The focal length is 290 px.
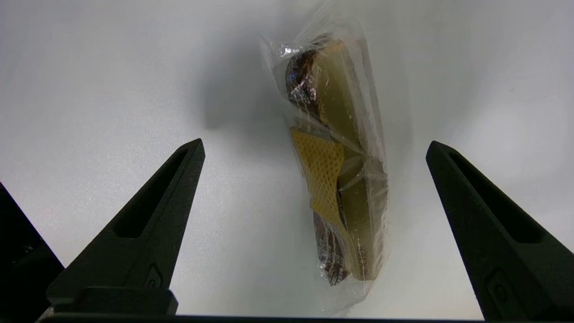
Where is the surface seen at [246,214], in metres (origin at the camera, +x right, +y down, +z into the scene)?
(-0.023, 0.027, 0.157)

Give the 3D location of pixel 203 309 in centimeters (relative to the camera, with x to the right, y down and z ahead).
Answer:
(-5.5, 9.3, 18.4)

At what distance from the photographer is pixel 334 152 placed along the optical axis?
10.8 centimetres

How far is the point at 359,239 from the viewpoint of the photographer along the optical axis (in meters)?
0.120

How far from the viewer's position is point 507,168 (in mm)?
154

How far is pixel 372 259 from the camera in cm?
12.5

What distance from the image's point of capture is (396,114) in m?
0.138

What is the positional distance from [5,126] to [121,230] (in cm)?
11.4

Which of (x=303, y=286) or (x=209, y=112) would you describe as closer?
(x=209, y=112)

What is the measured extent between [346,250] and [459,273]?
10.2 centimetres

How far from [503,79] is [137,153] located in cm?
18.0

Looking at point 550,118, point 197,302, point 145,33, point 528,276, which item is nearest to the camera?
point 528,276

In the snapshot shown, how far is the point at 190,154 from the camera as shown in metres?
0.105

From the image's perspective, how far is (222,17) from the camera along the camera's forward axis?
0.123 m

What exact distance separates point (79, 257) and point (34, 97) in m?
0.108

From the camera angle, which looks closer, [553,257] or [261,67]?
[553,257]

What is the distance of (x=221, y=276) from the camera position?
0.571 ft
